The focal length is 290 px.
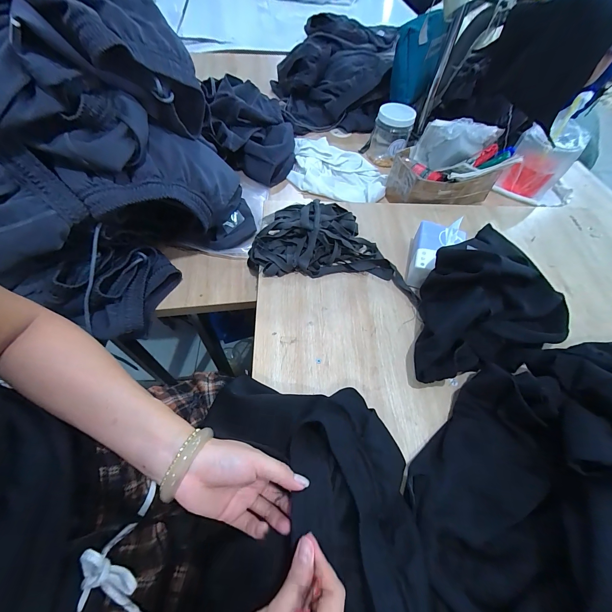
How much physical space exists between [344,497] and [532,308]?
0.384m

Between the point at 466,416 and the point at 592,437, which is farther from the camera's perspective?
the point at 466,416

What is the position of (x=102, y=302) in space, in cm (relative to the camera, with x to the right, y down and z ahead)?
(-32.0, -0.5, 46.0)

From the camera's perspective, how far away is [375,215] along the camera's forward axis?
25.13 inches

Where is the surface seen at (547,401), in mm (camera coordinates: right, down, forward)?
(286, 113, 346)

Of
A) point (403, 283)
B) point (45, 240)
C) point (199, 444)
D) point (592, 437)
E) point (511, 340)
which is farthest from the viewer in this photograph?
point (403, 283)

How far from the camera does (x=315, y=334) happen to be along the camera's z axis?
1.526ft

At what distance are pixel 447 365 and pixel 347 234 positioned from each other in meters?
0.276

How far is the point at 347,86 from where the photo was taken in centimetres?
82.0

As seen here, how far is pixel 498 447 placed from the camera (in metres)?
0.367

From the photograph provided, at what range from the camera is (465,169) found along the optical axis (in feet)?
1.941

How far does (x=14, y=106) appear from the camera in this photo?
339 millimetres

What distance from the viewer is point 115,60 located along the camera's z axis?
0.378 meters

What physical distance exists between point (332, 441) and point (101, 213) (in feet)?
1.421

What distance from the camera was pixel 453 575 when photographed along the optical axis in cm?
29.8

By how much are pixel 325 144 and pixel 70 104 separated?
580 mm

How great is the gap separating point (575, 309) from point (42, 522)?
780 mm

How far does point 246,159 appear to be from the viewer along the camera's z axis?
707mm

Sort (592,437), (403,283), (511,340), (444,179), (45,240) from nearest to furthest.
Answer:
(592,437), (45,240), (511,340), (403,283), (444,179)

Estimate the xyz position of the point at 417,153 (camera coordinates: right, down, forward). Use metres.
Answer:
(0.258, -0.354, 0.676)

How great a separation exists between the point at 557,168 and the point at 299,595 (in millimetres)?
929

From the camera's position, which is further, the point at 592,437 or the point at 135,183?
the point at 135,183

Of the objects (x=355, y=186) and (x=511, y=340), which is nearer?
(x=511, y=340)
